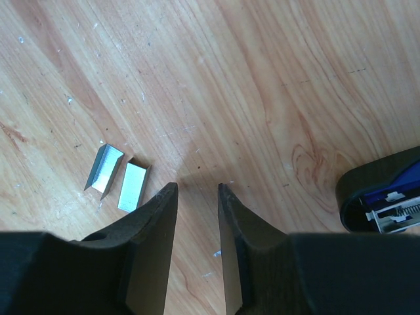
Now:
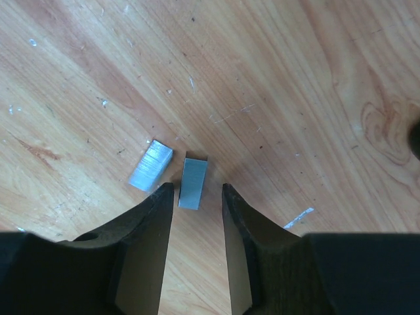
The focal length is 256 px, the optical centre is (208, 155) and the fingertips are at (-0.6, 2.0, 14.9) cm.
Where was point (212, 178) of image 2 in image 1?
[153, 187]
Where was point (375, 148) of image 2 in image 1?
[305, 190]
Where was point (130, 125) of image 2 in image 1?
[88, 124]
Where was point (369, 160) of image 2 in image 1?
[300, 201]
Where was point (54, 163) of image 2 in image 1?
[21, 145]
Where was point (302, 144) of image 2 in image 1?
[237, 172]
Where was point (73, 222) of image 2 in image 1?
[28, 203]
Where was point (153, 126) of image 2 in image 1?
[107, 128]
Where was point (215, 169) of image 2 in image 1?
[156, 179]
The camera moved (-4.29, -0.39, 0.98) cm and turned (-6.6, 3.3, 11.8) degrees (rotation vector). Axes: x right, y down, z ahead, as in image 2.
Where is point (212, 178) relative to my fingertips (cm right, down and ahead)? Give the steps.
Same point in image 1: (153, 187)
Lens distortion: small
Without the rotation = (153, 187) rotated by (6.6, -3.3, -11.8) degrees = (143, 170)
Disparity in x = 143 - 212 = -69 px
Pixels from centre = 143 - 208 = -65 px
Depth = (focal length * move right - pixels from centre * move ahead) / disparity = (256 * (-4.29) - (-65) * 0.98) / (-69) = (-1098.24 - (-63.7)) / (-69) = -1034.54 / (-69) = 15.0 cm
Right of the camera = (x - centre x) * depth / focal length = (212 - 208) * 15.0 / 256 = 0.2 cm
Down from the camera = (y - centre y) * depth / focal length = (178 - 155) * 15.0 / 256 = 1.3 cm
From the fingertips = (right, down, depth) - fingertips = (0.2, 1.3, 15.0) - (-0.6, 2.0, 14.9) = (0.8, -0.7, 0.1) cm
If I closed now, would that point be between the fingertips? maybe
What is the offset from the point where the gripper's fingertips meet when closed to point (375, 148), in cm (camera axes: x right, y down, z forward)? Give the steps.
Same point in image 1: (305, 190)
Lens distortion: small
Without the rotation = (305, 190) rotated by (6.6, -3.3, -11.8) degrees = (290, 142)
Disparity in x = 290 - 375 = -85 px
Pixels from centre = 290 - 208 = 82 px
Depth = (focal length * move right - pixels from centre * move ahead) / disparity = (256 * (-4.29) - 82 * 0.98) / (-85) = (-1098.24 - 80.36) / (-85) = -1178.6 / (-85) = 13.9 cm
Right of the camera = (x - centre x) * depth / focal length = (375 - 208) * 13.9 / 256 = 9.1 cm
Down from the camera = (y - centre y) * depth / focal length = (148 - 155) * 13.9 / 256 = -0.4 cm
From the fingertips = (right, down, depth) - fingertips = (9.1, -0.4, 13.9) - (-0.6, 2.0, 14.9) = (9.7, -2.4, -1.0) cm
If I closed now, would that point be between the fingertips? no
